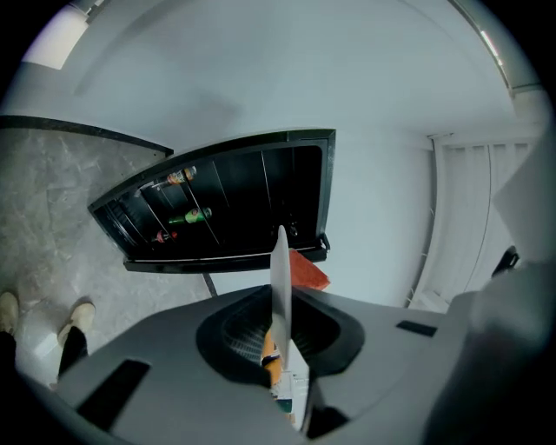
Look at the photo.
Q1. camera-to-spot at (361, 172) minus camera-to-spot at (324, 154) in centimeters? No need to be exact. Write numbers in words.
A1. Sixty centimetres

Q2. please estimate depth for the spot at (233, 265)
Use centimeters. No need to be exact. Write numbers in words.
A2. Forty-two centimetres

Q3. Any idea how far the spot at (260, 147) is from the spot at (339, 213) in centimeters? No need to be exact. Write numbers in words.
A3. Eighty-six centimetres

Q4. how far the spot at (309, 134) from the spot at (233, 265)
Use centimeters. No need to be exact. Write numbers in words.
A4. Forty-three centimetres

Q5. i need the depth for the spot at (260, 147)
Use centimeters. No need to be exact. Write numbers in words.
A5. Twenty-three centimetres

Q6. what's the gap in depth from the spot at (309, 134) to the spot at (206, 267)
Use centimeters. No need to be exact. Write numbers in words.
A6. Twenty centimetres

